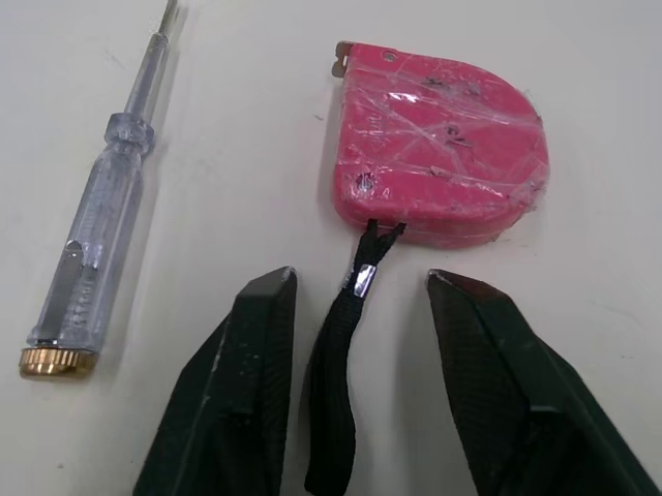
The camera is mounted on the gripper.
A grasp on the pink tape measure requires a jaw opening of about 5.7 cm.
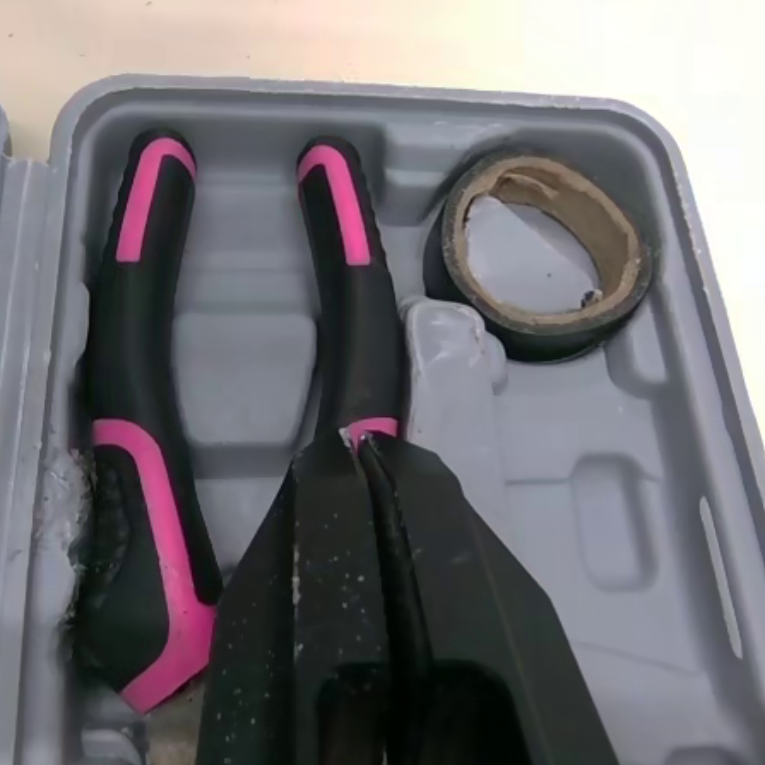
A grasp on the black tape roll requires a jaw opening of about 3.9 cm.
